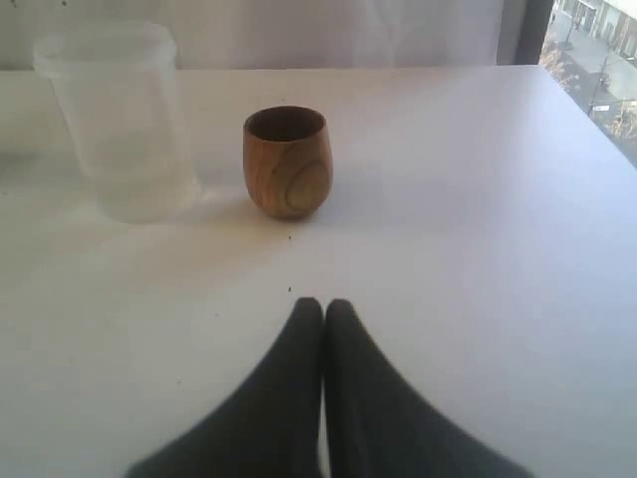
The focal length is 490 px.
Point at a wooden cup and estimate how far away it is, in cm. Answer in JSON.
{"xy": [287, 161], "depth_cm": 41.2}
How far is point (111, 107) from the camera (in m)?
0.39
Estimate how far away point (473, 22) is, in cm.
75.2
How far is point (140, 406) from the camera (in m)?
0.31
